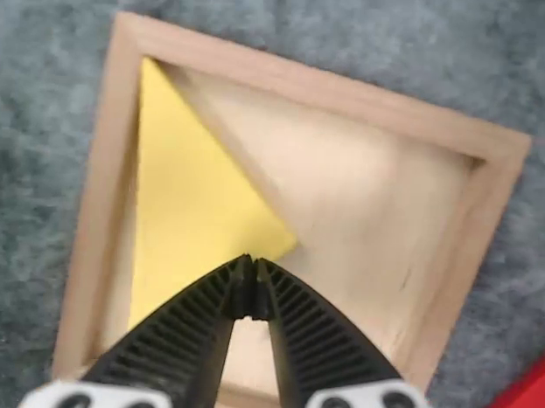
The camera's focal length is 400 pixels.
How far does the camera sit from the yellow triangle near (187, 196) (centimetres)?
About 12.5 centimetres from the camera.
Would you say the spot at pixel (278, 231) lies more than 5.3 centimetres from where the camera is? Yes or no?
Yes
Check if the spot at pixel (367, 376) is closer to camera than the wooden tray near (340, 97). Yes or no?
Yes
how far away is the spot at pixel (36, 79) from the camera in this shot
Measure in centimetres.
The spot at pixel (36, 79) sits about 12.4 centimetres away.
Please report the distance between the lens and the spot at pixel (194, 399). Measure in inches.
I'd say 3.1 inches.
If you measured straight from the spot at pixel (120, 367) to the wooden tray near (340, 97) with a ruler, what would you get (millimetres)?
88 millimetres
